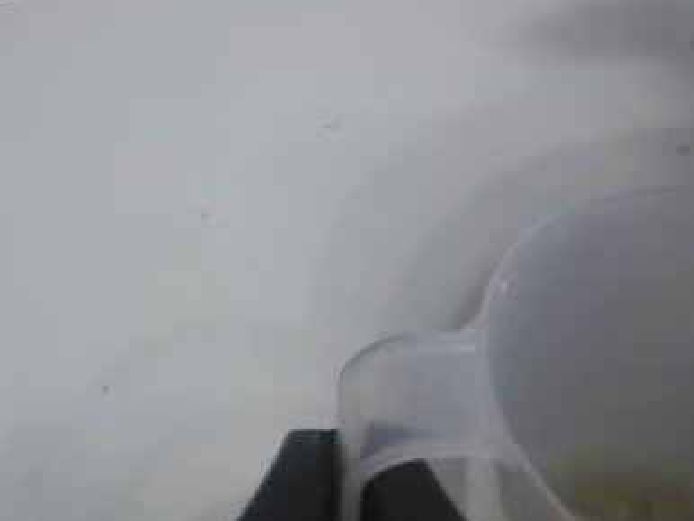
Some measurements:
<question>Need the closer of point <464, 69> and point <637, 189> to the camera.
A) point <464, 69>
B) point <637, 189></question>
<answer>B)</answer>
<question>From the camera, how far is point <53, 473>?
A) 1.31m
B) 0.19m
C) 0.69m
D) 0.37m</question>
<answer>B)</answer>
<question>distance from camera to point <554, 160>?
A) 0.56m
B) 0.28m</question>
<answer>B)</answer>
